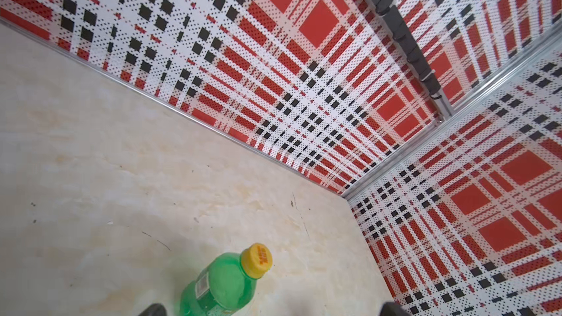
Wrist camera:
If both were moved onto an empty tray, which would take up less of its surface, the green bottle at column 219, row 294 or the yellow cap at column 257, row 260?
=> the yellow cap
If a camera held a short fixed distance away must tile images to capture a whole object, which of the green bottle at column 219, row 294 or the yellow cap at column 257, row 260 would need more tiles?
=> the green bottle
